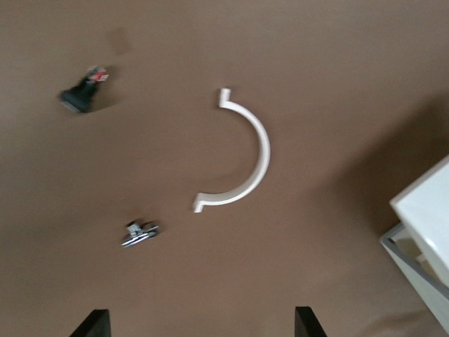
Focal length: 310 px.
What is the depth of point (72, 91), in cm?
39.0
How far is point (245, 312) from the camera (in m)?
0.633
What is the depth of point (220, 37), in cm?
42.0
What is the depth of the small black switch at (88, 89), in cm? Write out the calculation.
True span: about 6.8 cm
Edge pixels: (67, 107), (108, 74)
Span in pixels = sqrt((108 - 67)^2 + (107 - 74)^2) = 53 px
Distance = focal length * true span / span in pixels = 310 * 6.8 / 53 = 39.8 cm
